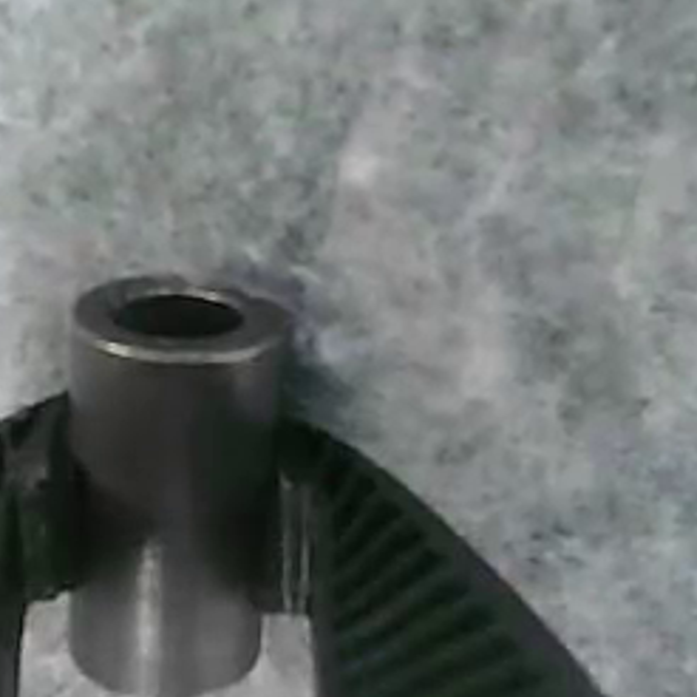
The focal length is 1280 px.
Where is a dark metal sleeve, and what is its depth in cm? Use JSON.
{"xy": [174, 361], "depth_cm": 10.5}
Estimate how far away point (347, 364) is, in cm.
12.3
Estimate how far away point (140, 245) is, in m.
0.12
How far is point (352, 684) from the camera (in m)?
0.09
